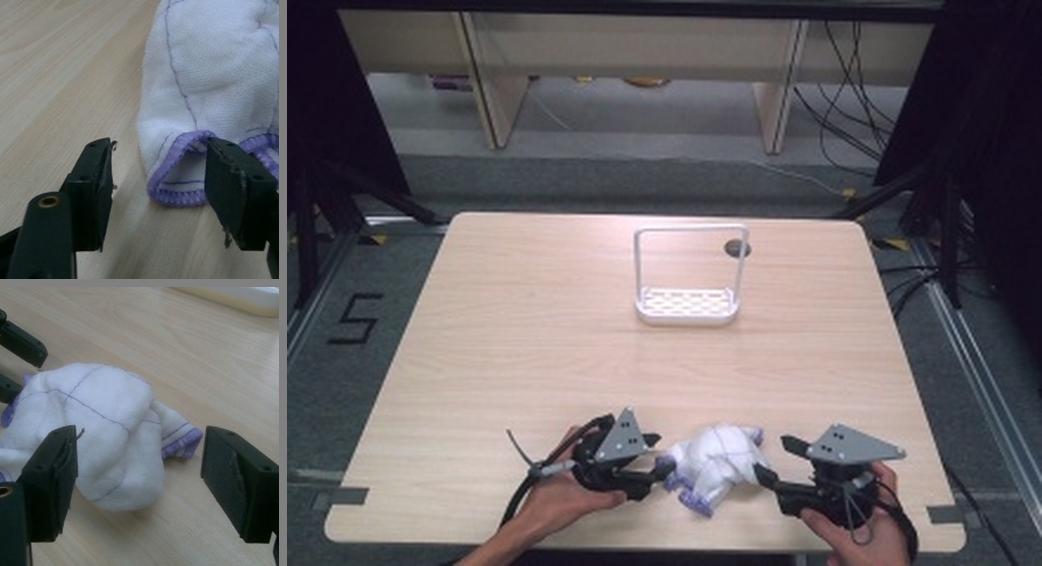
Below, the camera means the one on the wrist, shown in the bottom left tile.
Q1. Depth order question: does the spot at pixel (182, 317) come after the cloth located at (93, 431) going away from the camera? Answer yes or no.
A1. yes

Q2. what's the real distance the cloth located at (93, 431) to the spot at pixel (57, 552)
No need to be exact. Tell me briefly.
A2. Roughly 0.08 m.

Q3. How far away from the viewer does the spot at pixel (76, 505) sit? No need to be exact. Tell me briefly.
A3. Depth: 0.15 m.

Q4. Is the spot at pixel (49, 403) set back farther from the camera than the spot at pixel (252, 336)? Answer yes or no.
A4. no

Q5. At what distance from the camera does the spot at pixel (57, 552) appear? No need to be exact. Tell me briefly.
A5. The spot at pixel (57, 552) sits about 0.14 m away.

